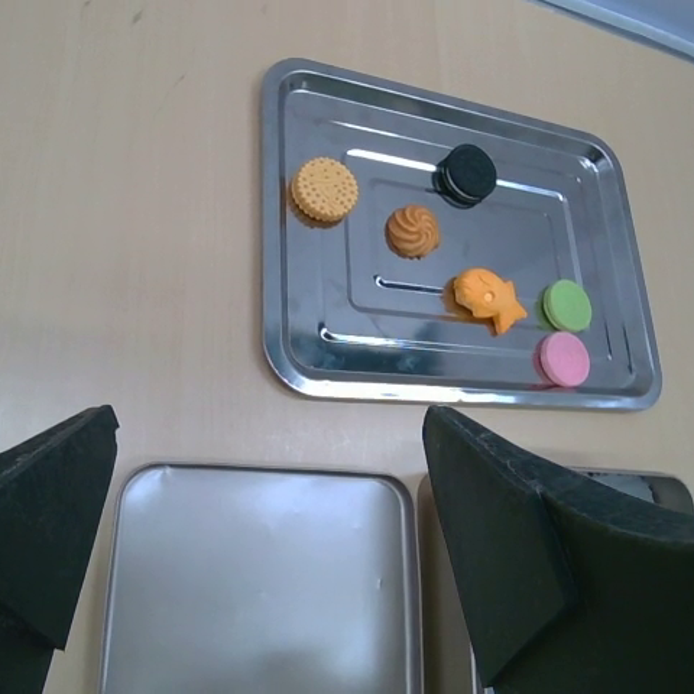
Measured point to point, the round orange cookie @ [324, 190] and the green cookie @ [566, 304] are 0.221 meters apart.
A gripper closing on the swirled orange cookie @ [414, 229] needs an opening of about 0.041 meters.
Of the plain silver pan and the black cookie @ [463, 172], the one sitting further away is the black cookie.
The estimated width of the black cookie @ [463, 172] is 0.045 meters.
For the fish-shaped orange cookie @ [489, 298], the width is 0.038 meters.
